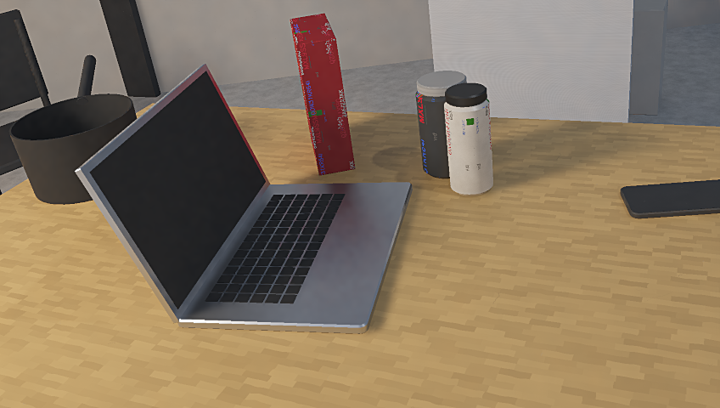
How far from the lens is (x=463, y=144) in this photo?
3.270 ft

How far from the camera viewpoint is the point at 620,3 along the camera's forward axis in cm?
226.5

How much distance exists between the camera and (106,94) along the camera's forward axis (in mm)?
1299

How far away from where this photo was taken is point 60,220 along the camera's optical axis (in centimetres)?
114.2

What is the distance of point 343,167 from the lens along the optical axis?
1.161 metres

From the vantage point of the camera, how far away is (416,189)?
3.541ft

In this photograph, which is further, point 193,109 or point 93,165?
point 193,109

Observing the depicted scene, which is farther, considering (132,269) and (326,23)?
(326,23)

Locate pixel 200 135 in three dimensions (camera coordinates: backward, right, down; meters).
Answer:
(-0.991, -0.215, -0.092)

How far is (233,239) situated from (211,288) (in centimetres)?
11.4

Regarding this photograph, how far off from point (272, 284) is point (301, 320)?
8.8 cm

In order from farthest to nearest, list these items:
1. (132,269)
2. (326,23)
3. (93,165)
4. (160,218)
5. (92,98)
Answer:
1. (92,98)
2. (326,23)
3. (132,269)
4. (160,218)
5. (93,165)

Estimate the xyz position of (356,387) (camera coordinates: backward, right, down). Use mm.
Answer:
(-728, -4, 182)

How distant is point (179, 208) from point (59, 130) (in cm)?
53.0

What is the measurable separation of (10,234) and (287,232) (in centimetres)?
45.6

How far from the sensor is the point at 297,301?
84.9cm

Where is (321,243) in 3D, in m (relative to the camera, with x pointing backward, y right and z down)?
(-0.954, -0.050, 0.051)

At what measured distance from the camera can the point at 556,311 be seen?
791 mm

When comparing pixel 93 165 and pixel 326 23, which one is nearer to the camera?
pixel 93 165

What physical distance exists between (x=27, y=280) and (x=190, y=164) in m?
0.282

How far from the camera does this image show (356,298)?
2.751ft

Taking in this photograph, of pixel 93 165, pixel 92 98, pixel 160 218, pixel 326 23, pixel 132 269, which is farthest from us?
pixel 92 98

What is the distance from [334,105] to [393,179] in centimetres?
14.3
